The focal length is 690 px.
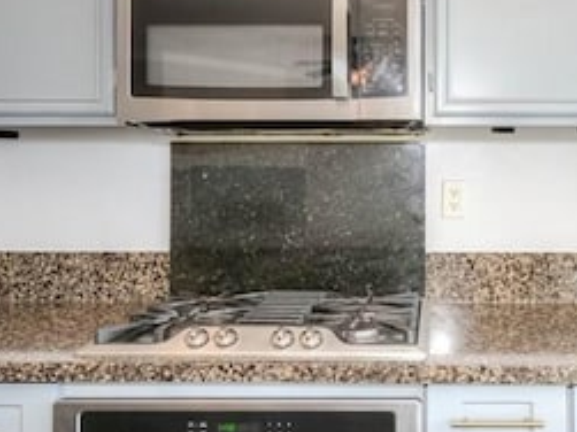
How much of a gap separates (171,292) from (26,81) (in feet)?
2.22

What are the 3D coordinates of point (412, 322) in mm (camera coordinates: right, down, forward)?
(291, 243, 1576)

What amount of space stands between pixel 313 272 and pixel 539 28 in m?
0.91

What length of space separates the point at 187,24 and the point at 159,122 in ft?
0.81

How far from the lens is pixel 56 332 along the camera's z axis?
1761 mm

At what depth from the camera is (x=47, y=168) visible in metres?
2.16

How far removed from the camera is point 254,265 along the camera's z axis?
2019 mm

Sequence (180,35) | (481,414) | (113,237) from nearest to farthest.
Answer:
(481,414), (180,35), (113,237)

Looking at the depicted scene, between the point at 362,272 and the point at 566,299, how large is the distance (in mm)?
575

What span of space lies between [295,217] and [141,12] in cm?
67

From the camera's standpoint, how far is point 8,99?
6.08ft

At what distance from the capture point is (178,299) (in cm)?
200

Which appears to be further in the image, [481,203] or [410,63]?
[481,203]

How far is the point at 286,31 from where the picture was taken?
1.59 m

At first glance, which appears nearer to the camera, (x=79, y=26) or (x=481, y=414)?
(x=481, y=414)

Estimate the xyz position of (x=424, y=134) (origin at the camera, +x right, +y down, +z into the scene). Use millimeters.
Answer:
(382, -229, 1874)

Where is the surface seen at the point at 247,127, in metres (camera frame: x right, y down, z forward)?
(-0.10, -0.24, 1.87)

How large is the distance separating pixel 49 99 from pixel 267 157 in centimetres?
56

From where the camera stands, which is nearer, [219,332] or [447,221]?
[219,332]

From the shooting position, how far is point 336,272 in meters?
1.96

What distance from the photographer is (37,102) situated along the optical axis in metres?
1.84

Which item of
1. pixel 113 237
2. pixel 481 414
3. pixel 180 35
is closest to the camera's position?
pixel 481 414

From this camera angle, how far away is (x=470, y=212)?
1.89 m
